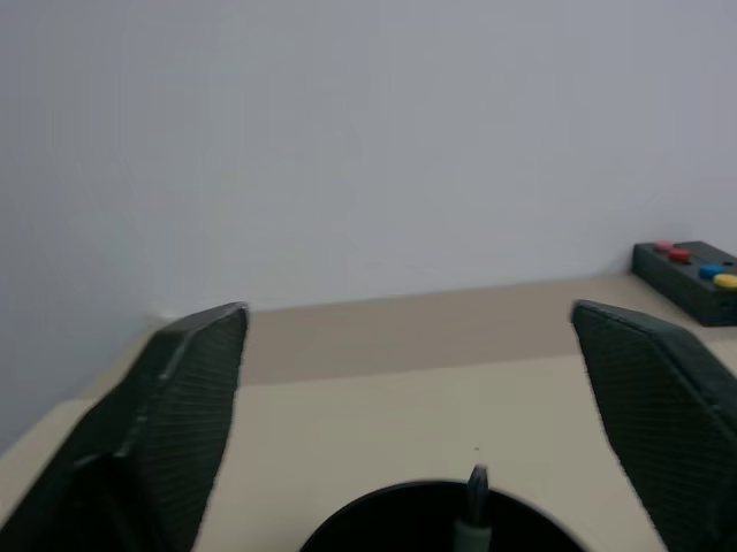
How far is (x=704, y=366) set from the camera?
6.5 cm

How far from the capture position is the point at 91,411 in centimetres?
6.0

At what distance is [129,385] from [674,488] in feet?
0.264

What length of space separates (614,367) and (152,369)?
7.8cm

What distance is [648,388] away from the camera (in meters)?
0.072

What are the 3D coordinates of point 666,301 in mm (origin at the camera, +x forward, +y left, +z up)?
(523, -345, -27)

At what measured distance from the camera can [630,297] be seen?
54.8 centimetres

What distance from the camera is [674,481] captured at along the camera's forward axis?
0.219 feet

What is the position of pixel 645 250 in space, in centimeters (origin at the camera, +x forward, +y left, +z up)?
(58.0, -35.5, 3.7)

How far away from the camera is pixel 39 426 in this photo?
1.315 ft

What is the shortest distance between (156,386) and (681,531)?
78mm

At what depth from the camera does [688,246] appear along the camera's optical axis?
0.574 metres

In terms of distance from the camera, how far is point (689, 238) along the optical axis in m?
0.608

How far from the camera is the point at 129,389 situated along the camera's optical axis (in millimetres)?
62

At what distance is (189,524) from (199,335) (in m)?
0.029

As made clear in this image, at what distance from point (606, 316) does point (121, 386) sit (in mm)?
83

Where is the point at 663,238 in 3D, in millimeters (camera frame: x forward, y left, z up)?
(606, -397, 55)
